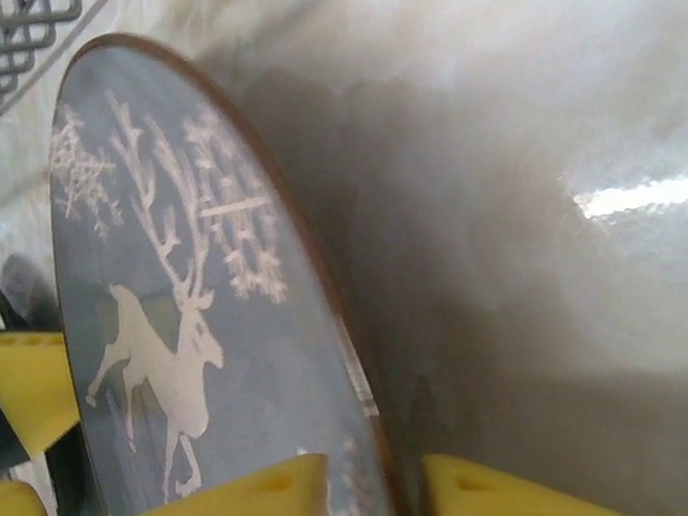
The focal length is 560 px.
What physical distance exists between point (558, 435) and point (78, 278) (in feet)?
0.59

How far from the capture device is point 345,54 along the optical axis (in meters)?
0.12

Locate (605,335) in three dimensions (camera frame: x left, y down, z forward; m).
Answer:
(-0.042, 0.012, 0.086)

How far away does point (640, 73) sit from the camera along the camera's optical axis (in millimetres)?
77

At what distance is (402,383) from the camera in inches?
4.79

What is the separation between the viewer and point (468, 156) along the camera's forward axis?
10.1 centimetres

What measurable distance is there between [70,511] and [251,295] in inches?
9.50

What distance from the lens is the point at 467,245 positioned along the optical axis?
10.4 cm

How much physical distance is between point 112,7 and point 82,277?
0.10 m

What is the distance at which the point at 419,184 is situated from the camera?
110 mm

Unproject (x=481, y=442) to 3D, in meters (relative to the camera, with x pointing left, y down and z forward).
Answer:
(-0.027, 0.037, 0.108)

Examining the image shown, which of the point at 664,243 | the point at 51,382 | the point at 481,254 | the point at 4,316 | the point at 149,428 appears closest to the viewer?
the point at 664,243

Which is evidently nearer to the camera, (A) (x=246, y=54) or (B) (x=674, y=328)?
(B) (x=674, y=328)

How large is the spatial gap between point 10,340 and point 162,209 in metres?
0.14

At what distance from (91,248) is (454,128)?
5.76 inches

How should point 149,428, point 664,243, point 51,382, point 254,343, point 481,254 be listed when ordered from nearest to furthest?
point 664,243 < point 481,254 < point 254,343 < point 149,428 < point 51,382

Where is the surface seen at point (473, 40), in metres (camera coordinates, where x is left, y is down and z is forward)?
(-0.023, -0.038, 0.097)

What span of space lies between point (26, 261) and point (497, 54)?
33.8cm

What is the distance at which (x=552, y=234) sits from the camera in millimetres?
91

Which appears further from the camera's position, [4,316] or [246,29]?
[4,316]

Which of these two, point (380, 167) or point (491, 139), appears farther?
point (380, 167)

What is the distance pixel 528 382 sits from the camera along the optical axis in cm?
9.8

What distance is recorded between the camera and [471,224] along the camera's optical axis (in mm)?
102
